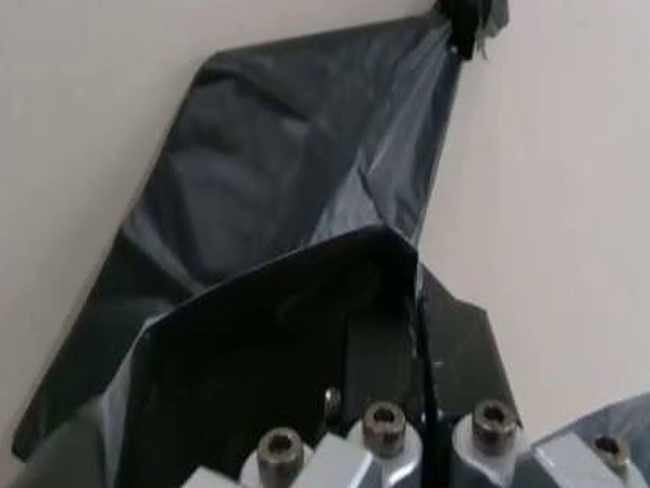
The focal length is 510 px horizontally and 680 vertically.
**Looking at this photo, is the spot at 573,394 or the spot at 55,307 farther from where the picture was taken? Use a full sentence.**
Of the spot at 573,394 and the spot at 55,307, the camera is farther from the spot at 573,394.

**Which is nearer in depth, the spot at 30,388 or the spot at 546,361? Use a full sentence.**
Between the spot at 30,388 and the spot at 546,361, the one that comes first in depth is the spot at 30,388.

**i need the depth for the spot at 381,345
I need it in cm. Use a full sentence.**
Along the camera's viewing axis, the spot at 381,345 is 11.0 centimetres out.

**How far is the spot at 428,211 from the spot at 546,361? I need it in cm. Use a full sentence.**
The straight-line distance between the spot at 428,211 and the spot at 546,361 is 21.4 centimetres.

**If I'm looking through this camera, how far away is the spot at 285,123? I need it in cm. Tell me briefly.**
The depth of the spot at 285,123 is 35.7 centimetres.

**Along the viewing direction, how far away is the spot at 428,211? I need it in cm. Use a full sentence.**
The spot at 428,211 lies at roughly 46.5 centimetres from the camera.

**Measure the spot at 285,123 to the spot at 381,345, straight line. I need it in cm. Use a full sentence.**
The spot at 381,345 lies at a distance from the spot at 285,123 of about 26.2 centimetres.

